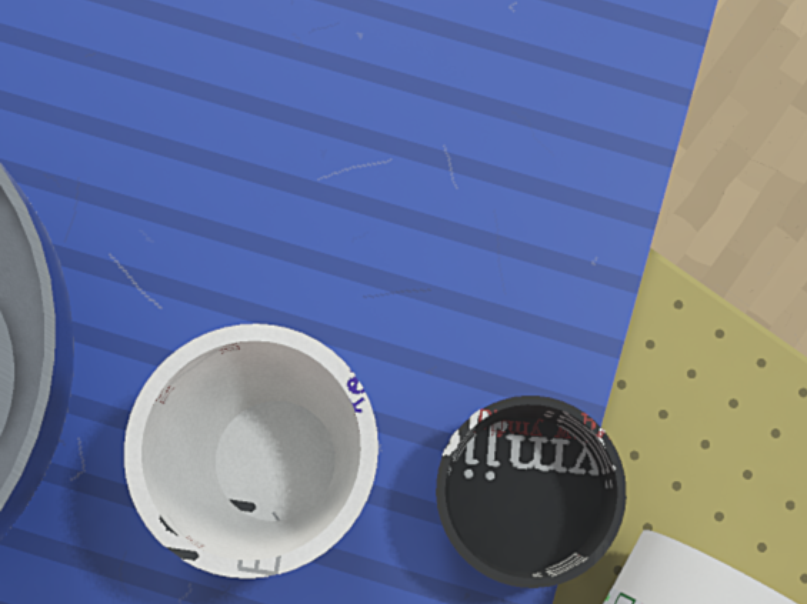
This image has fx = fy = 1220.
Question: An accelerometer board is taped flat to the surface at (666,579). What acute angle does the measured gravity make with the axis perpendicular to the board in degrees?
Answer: 50

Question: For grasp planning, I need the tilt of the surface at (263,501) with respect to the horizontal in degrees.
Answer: 0

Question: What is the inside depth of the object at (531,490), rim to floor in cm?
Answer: 2.0

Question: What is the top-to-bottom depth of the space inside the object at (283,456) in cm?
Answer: 3.9

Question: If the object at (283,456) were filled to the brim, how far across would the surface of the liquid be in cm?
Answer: 4.7

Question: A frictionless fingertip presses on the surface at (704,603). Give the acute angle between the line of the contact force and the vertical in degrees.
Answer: 28

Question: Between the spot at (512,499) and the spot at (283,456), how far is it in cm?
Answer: 5.8

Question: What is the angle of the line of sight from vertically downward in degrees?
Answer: 11

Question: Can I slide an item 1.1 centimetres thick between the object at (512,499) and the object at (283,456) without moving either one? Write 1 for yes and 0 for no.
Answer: 1

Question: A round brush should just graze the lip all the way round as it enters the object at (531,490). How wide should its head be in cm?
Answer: 4.0

